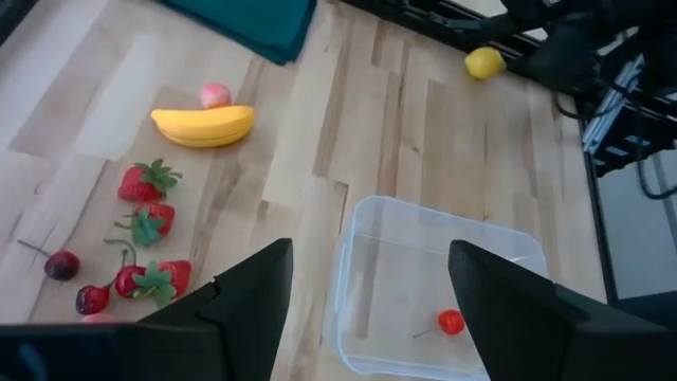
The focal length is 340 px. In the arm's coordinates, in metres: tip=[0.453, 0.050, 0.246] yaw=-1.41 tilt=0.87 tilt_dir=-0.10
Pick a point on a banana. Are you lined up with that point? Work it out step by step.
Banana: at (203, 123)
Going straight down, the gripper lands at: (279, 329)
Gap right in the picture ~ -0.092 m
Gap up in the picture ~ 0.175 m
Picture right, in the arm's axes = (cos(yaw), sin(yaw)) = (cos(-1.41), sin(-1.41)) = (0.160, -0.987)
Picture up, in the arm's axes = (-sin(yaw), cos(yaw)) = (0.987, 0.160)
Move = gap right * picture right + gap up * picture up = -0.092 * (0.160, -0.987) + 0.175 * (0.987, 0.160) = (0.158, 0.119) m
New position = tip + move = (0.453, 0.050) + (0.158, 0.119) = (0.611, 0.169) m
Length of the move = sqrt(0.158**2 + 0.119**2) = 0.198 m
Lined up (within 0.02 m)? 0.198 >= 0.02, so no
